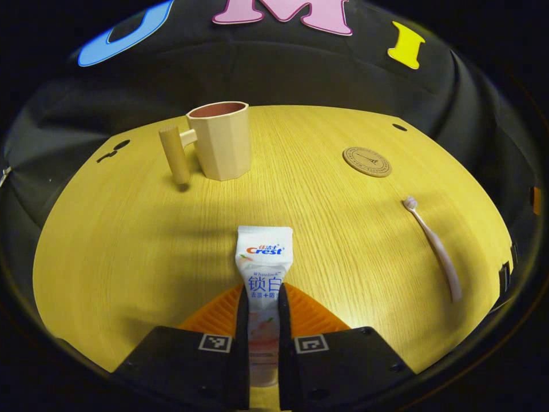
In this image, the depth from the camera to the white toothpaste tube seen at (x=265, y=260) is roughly 5.6 in.
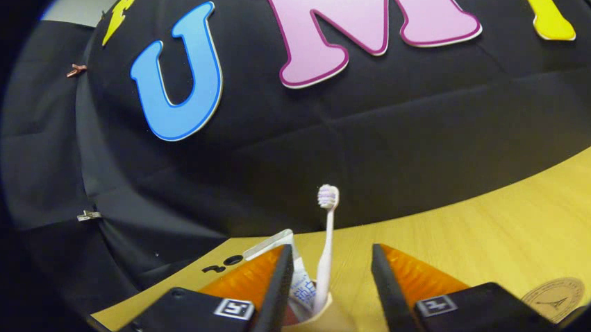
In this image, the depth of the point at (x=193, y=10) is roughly 13.6 in.
